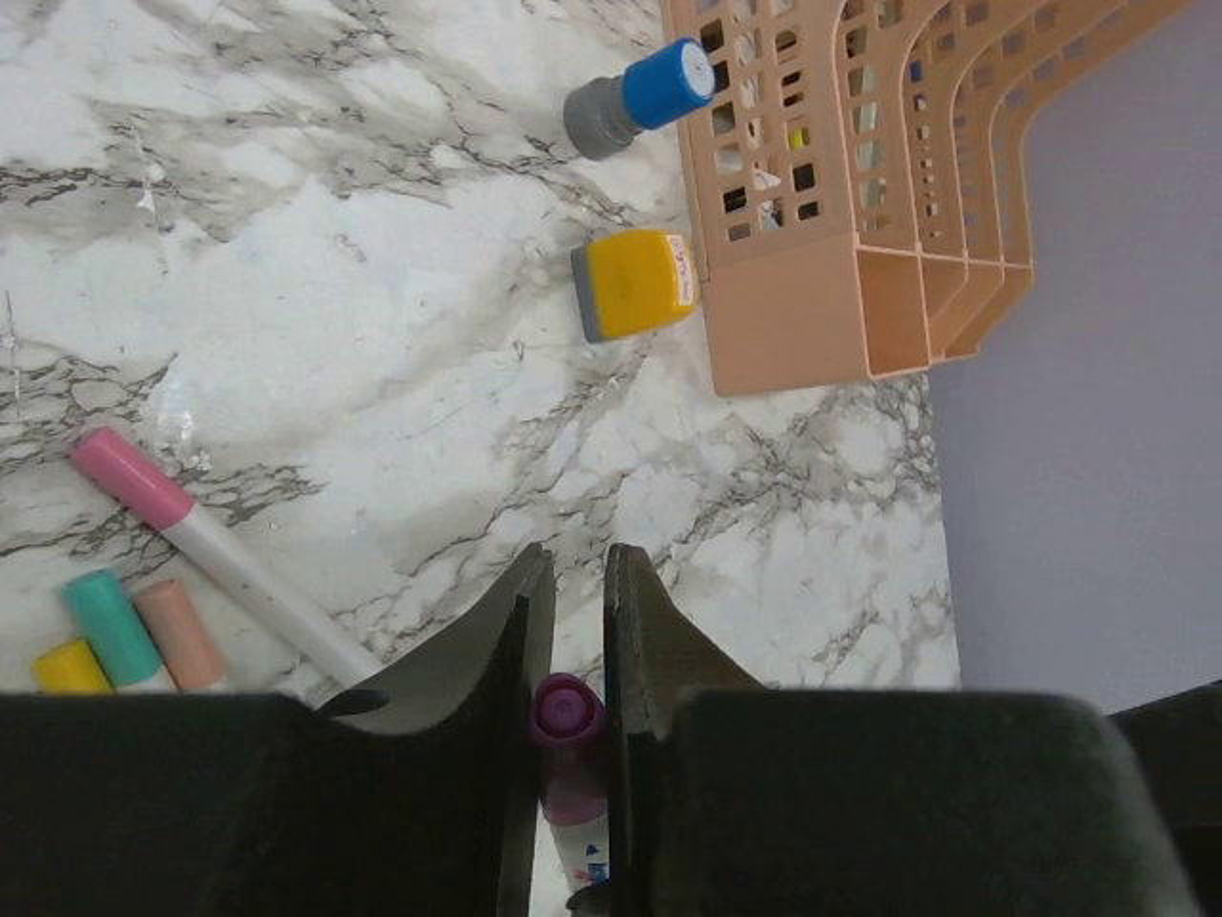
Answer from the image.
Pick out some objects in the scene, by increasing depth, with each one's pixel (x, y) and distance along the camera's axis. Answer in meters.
1. yellow marker: [69, 669], 0.187 m
2. teal marker: [98, 602], 0.191 m
3. pink marker: [104, 455], 0.194 m
4. peach marker: [193, 660], 0.207 m
5. yellow marker: [634, 281], 0.315 m
6. blue and gray bottle: [602, 117], 0.327 m
7. peach plastic basket: [856, 180], 0.417 m

